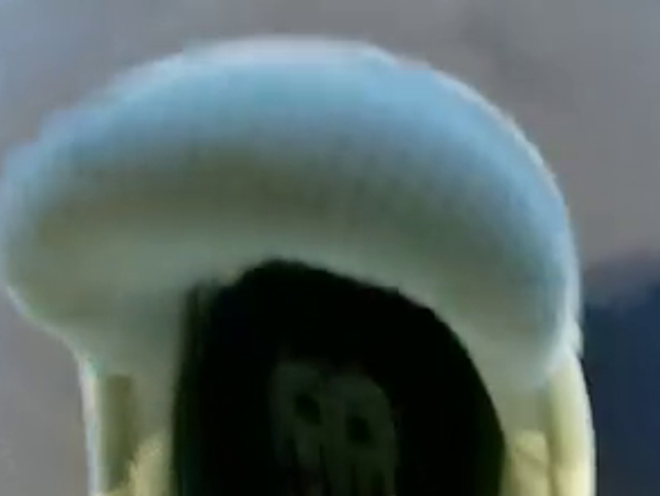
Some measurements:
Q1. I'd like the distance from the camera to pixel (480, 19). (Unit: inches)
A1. 6.1 in

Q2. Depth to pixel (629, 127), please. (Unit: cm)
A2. 14.5 cm

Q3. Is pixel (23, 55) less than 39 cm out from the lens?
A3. Yes

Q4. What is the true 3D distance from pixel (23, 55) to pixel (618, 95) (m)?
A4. 0.242 m

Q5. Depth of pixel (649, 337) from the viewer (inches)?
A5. 5.2 in

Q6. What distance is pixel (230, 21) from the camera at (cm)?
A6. 16.1 cm

